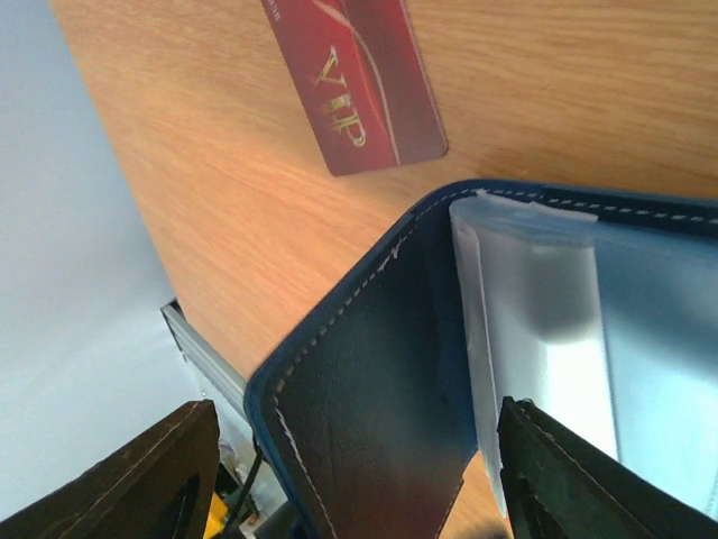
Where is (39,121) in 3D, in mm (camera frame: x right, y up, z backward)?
(-274, 125, -379)

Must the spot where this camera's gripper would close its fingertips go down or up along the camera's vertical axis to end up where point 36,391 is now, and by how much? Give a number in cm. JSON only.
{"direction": "down", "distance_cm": 10.3}

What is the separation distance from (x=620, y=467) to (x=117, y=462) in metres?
0.075

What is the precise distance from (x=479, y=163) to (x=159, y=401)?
2.080 feet

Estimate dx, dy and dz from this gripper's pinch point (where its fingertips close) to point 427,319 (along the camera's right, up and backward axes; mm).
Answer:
(18, 20, -19)

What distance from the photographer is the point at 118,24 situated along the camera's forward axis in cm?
22.9

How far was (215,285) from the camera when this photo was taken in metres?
0.338

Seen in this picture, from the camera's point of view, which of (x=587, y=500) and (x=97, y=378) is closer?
(x=587, y=500)

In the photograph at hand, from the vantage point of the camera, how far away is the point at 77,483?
0.199 feet

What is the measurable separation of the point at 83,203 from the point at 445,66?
0.439 metres

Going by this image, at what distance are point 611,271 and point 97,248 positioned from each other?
0.495 m

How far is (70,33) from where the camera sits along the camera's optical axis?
293 mm

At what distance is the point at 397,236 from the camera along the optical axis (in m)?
0.105

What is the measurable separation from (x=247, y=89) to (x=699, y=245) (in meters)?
0.154

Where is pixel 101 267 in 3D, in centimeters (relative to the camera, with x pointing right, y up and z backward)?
(-27.5, -0.2, -47.4)

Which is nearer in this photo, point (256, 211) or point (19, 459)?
point (256, 211)

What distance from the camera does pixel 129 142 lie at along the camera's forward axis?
31.7cm

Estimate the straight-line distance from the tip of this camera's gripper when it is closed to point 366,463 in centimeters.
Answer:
1.8

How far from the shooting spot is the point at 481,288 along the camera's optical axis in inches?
4.17

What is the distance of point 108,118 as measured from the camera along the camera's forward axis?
327 millimetres

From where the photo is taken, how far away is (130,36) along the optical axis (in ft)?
0.742

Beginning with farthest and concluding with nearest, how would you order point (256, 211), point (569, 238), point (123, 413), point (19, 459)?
point (123, 413)
point (19, 459)
point (256, 211)
point (569, 238)

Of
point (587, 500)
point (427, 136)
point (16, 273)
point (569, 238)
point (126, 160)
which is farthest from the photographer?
point (16, 273)

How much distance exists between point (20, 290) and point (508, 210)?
0.487 m

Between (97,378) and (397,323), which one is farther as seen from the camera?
(97,378)

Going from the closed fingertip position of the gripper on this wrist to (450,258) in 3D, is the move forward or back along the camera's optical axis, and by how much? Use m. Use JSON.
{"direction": "forward", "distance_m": 0.022}

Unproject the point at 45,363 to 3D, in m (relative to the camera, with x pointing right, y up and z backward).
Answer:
(-0.337, -0.105, -0.473)
